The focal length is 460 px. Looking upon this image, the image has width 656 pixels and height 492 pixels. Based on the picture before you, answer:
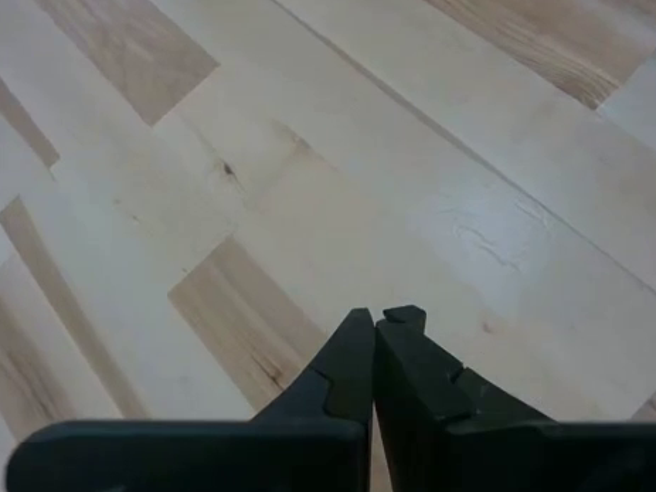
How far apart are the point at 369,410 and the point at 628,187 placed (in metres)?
0.158

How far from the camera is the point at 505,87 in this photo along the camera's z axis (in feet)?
0.632

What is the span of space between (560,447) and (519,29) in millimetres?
208

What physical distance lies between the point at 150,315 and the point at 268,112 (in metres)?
0.105

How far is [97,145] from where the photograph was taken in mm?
230

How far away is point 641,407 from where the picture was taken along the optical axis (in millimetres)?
149

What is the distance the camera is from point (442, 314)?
0.171m

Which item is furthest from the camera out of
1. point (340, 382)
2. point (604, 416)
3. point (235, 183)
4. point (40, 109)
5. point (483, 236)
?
point (40, 109)

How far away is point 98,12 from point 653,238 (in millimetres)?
295

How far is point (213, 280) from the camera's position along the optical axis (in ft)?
0.639

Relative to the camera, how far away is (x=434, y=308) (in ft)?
0.565

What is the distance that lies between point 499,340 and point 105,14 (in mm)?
265

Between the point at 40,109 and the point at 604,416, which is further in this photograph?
the point at 40,109

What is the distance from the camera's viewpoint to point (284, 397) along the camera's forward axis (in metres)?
0.065

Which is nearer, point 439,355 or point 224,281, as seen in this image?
point 439,355

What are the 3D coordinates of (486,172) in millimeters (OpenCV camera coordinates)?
(63, -29, 183)

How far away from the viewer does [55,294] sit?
0.209m

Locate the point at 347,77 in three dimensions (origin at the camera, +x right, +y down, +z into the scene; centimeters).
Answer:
(0.9, -7.7, 21.0)

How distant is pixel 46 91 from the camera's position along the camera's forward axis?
0.249 meters

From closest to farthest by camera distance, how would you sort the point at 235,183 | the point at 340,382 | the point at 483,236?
the point at 340,382 < the point at 483,236 < the point at 235,183

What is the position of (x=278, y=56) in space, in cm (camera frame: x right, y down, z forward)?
(-2.4, -9.2, 22.3)

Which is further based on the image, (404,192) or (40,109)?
(40,109)
